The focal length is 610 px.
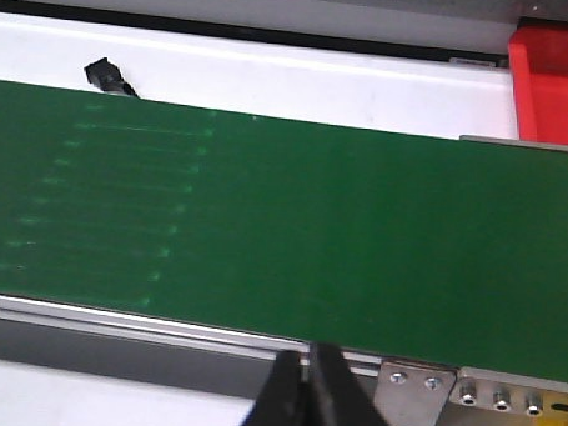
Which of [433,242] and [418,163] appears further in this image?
[418,163]

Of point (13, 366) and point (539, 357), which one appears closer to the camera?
point (539, 357)

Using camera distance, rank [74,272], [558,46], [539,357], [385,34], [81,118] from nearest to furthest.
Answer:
[539,357], [74,272], [81,118], [558,46], [385,34]

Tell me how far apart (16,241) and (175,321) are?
0.313 ft

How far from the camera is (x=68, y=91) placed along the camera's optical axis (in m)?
0.390

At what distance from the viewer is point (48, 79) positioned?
1.687ft

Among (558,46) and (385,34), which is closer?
(558,46)

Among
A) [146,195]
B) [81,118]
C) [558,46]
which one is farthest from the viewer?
[558,46]

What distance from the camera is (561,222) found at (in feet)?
1.059

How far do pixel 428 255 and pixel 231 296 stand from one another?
10.2cm

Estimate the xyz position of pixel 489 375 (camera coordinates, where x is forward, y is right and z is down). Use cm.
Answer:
(26.5, 9.0, 7.1)

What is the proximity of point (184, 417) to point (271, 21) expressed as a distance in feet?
1.140

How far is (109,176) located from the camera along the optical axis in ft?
1.128

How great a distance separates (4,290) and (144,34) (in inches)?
12.72

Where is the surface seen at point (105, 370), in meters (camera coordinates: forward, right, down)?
(0.335, -0.096, 0.085)

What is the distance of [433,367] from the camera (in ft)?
0.885

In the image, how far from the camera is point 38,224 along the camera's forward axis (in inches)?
12.66

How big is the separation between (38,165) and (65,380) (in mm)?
119

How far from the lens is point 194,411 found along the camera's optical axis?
0.328 m

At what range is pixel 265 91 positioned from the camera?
0.503m

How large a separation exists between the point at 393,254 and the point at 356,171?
2.36 inches

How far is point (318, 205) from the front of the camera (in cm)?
33.1

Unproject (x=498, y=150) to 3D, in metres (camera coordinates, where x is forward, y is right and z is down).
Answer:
(0.358, 0.126, -0.036)
